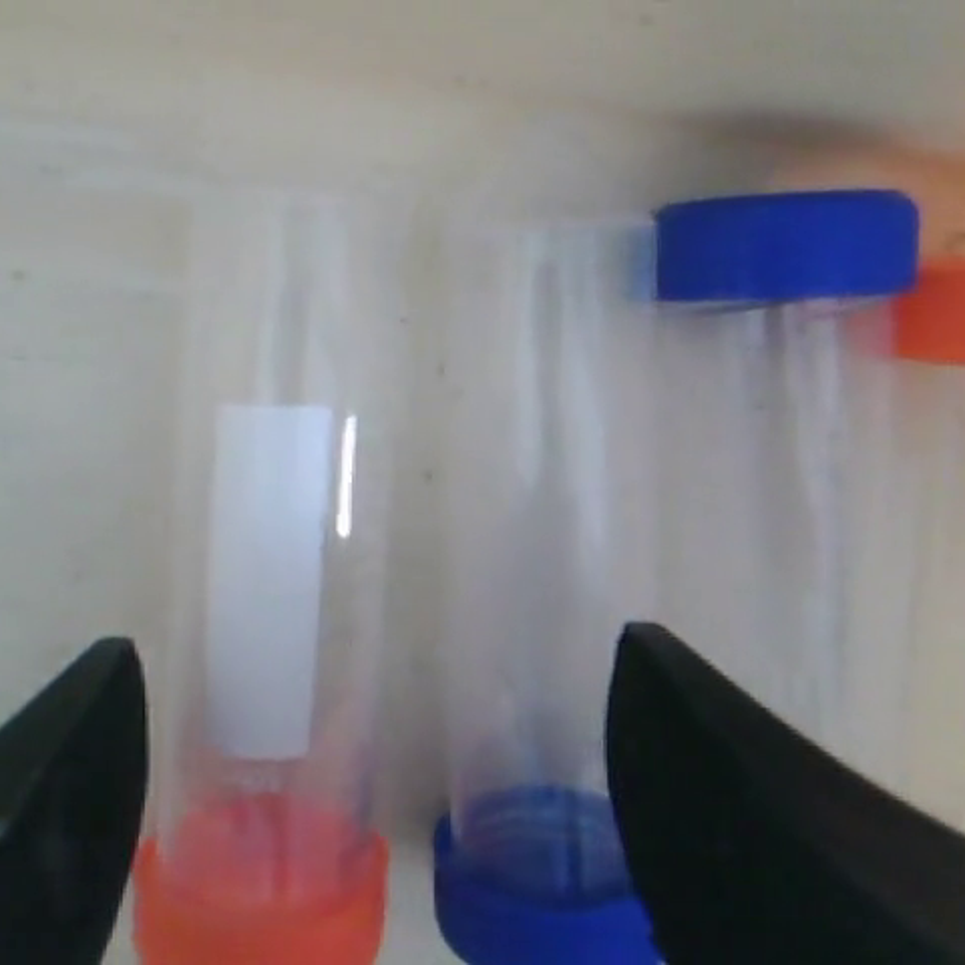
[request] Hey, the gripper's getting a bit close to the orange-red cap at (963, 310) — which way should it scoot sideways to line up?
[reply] right
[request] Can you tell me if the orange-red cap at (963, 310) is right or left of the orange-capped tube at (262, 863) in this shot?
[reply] right
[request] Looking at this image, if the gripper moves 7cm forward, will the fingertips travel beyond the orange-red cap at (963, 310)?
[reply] yep
